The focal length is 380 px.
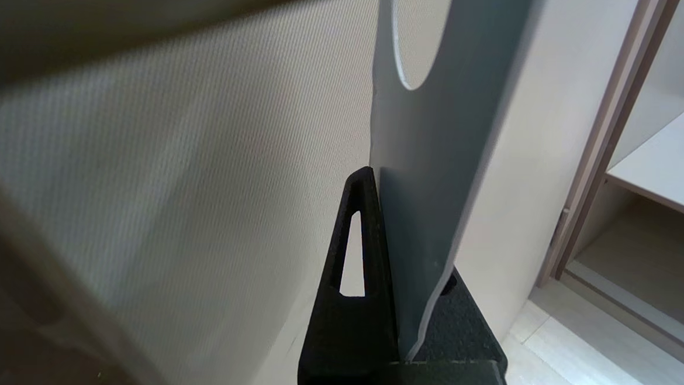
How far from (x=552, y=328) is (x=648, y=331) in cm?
24.1

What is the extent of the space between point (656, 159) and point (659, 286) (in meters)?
0.397

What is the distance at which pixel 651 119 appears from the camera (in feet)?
2.823

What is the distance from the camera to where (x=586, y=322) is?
99.5cm

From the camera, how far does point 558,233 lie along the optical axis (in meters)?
0.933

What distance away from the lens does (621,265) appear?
109.9 centimetres

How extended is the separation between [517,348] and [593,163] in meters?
0.491

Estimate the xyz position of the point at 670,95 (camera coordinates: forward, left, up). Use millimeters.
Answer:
(853, -743, 220)

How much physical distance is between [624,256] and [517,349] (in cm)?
47.7

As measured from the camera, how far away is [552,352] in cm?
94.2

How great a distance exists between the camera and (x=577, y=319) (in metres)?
1.002

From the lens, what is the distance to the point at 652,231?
3.850ft

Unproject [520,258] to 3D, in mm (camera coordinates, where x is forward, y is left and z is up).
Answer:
(756, -357, -132)

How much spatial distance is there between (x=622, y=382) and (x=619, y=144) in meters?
0.556

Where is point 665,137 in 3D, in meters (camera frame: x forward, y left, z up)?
(0.943, -0.811, 0.138)

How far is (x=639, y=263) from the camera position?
110.3 centimetres

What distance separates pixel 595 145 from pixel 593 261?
508 millimetres

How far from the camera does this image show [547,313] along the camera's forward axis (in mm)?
1023
